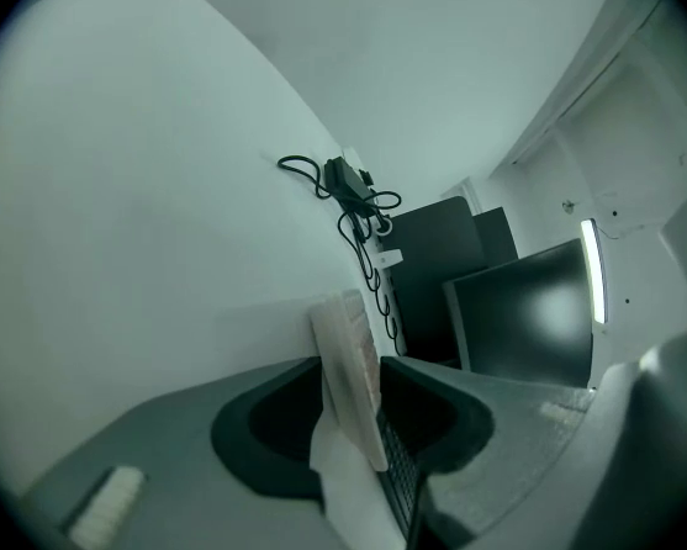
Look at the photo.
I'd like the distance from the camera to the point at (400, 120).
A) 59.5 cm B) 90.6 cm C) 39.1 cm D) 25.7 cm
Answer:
B)
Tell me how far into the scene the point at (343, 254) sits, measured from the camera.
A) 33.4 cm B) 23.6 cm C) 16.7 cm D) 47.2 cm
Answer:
B)
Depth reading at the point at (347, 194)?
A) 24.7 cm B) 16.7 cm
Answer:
A)
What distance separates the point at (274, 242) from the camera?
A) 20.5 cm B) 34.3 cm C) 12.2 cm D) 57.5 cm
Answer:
C)
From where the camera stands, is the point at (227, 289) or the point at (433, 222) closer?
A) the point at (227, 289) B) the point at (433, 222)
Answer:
A)
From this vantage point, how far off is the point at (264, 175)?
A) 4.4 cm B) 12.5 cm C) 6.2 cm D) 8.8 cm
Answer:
B)
